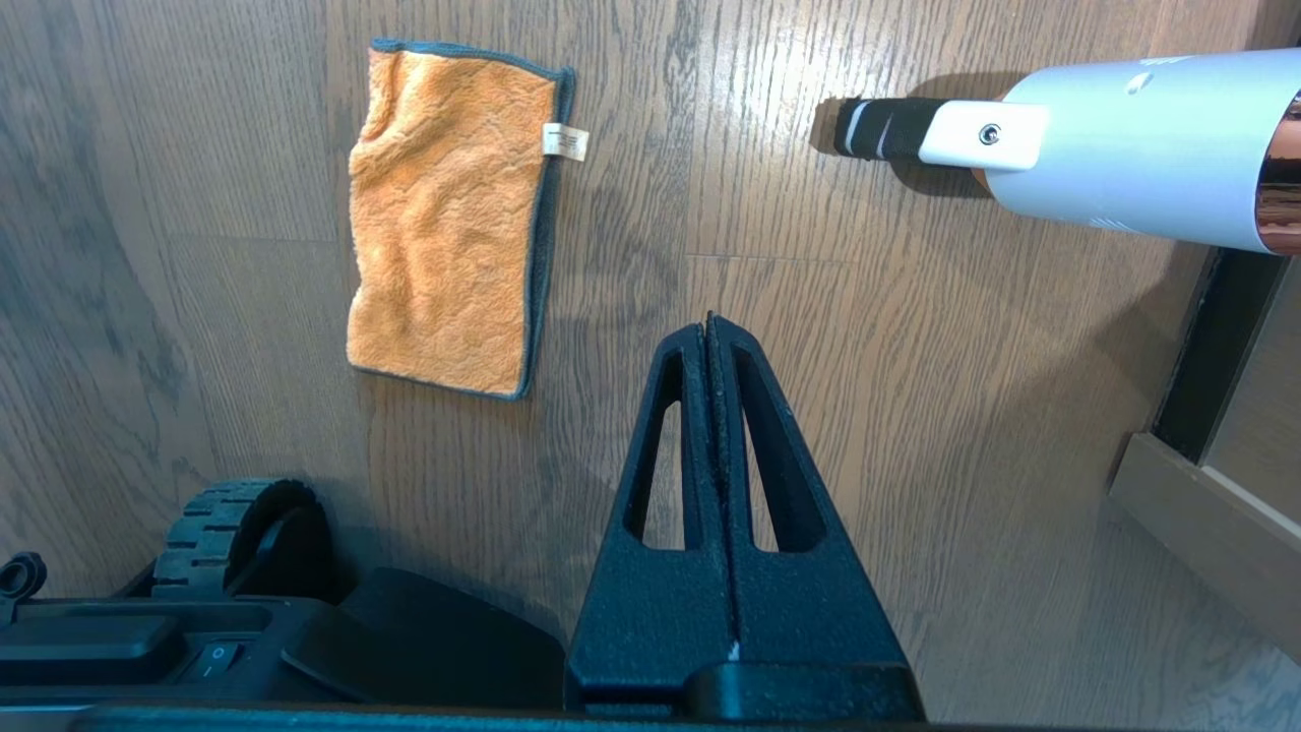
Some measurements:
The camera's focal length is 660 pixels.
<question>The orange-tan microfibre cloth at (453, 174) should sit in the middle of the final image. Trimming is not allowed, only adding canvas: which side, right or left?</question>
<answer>left</answer>
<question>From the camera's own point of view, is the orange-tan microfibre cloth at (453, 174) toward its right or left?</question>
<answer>left</answer>
